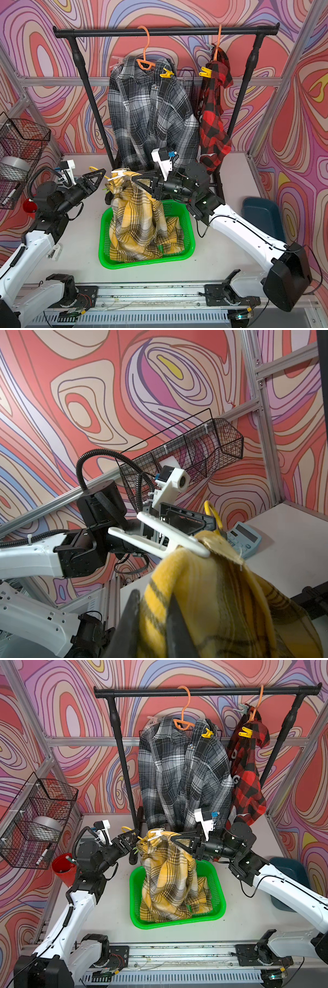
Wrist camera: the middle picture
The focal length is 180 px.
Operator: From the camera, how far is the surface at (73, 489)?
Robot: 61.1 cm
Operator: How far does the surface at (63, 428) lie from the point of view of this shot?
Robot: 56.5 cm
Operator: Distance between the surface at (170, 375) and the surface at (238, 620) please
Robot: 66.2 cm
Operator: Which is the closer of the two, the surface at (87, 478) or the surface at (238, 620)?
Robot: The surface at (238, 620)
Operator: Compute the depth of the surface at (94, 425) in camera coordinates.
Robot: 58.4 cm
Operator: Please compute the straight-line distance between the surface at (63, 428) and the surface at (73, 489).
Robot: 18.7 cm
